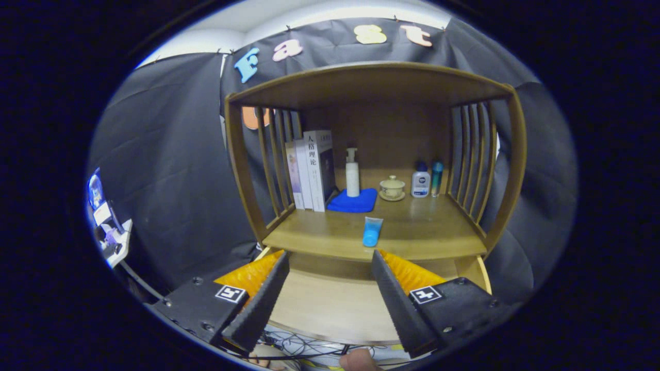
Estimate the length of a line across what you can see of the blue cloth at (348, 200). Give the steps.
Actual size: about 13.8 cm
Opposite edges: (331, 200), (375, 200)
Size in the image = 375 - 331 = 44 px
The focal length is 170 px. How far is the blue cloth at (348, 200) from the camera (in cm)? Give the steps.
Depth = focal length * actual size / size in the image = 170 * 13.8 / 44 = 53.3 cm
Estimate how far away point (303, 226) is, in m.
0.42
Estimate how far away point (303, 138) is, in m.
0.43
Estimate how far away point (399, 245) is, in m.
0.31
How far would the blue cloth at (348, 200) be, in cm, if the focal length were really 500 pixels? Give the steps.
Depth = focal length * actual size / size in the image = 500 * 13.8 / 44 = 156.8 cm
